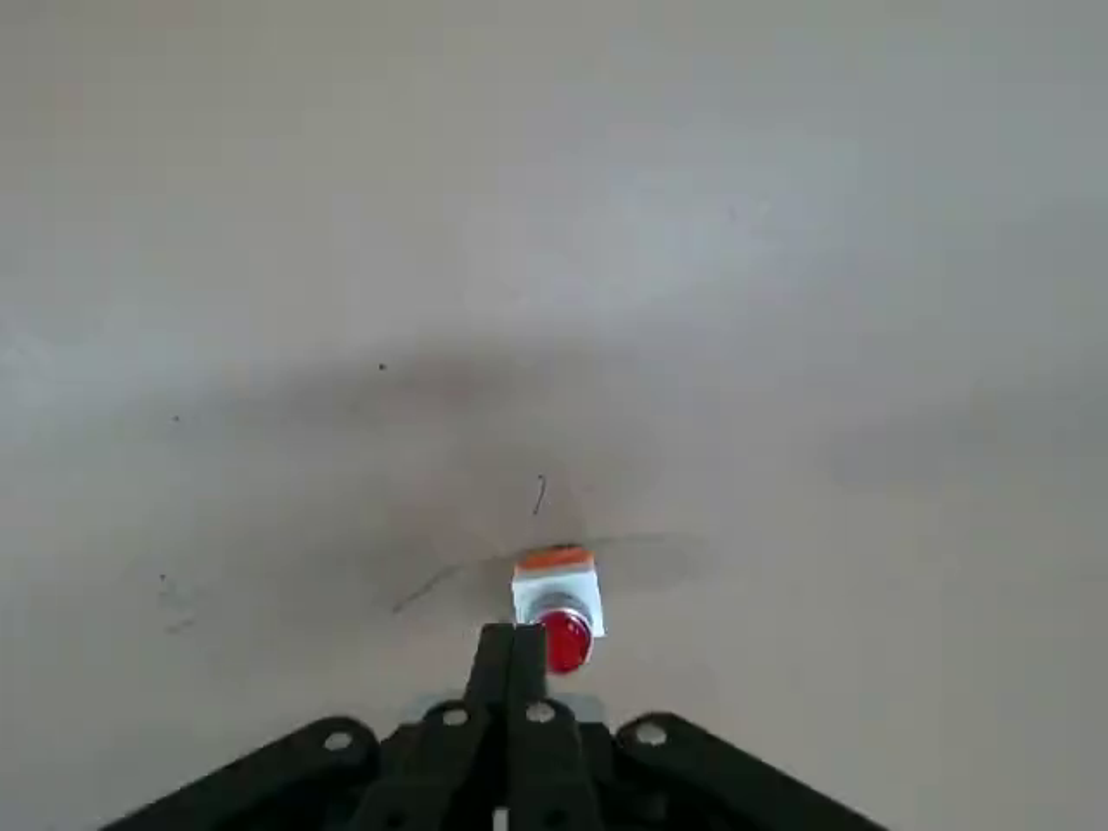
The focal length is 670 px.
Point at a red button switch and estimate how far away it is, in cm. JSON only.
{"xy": [566, 631], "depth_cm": 25.7}
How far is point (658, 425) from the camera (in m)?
0.321
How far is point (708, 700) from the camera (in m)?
0.343
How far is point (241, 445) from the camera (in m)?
0.322
